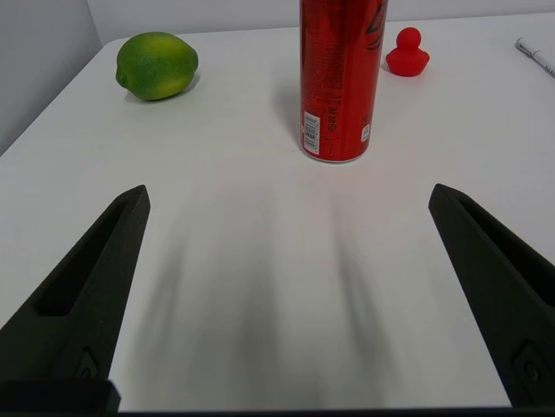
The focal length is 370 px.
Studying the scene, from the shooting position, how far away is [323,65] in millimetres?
255

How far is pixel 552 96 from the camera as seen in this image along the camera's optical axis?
0.375 meters

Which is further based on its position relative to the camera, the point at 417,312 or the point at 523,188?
the point at 523,188

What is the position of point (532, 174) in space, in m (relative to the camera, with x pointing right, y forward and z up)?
(0.193, 0.287, 0.026)

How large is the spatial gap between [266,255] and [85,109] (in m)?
0.298

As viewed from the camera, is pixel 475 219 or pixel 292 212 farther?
pixel 292 212

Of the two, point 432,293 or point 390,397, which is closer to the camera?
point 390,397

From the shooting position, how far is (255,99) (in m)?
0.401

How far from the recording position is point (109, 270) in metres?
0.087

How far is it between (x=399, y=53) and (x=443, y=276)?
29.1 centimetres

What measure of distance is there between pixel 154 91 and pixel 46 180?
0.467ft

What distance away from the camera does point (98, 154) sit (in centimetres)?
33.4

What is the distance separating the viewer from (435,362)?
0.183 m

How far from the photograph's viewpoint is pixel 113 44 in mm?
563

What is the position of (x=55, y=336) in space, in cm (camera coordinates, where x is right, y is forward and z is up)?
(-4.1, 6.6, -2.3)

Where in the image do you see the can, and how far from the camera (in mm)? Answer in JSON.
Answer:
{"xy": [339, 81], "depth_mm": 260}

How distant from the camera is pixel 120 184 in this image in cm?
30.0

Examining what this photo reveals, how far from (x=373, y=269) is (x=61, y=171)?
0.889 ft
